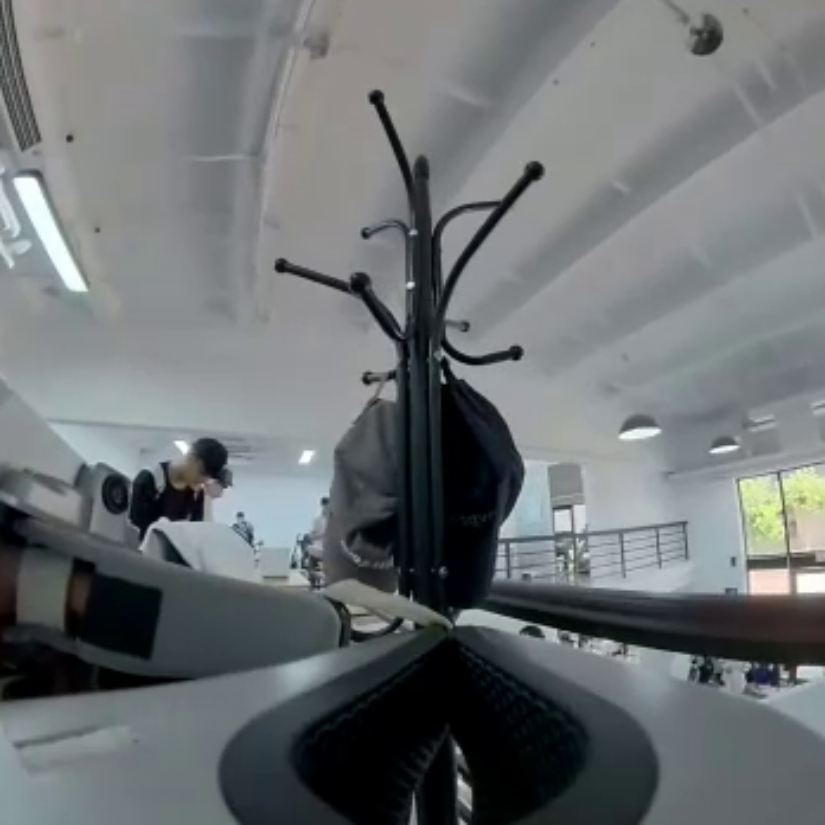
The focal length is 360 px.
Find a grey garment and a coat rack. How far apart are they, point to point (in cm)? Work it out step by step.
Grey garment: pixel (363, 487), depth ≈ 39.4 cm
Coat rack: pixel (423, 344), depth ≈ 39.9 cm
Offset in the image plane ≈ 17.6 cm
Depth offset = 39.9 - 39.4 = 0.5 cm
Distance = √(offset in the image plane² + depth offset²) = √(17.6² + 0.5²) = 17.6 cm
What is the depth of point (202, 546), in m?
0.867
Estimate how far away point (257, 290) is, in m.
2.967
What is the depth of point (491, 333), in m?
4.486
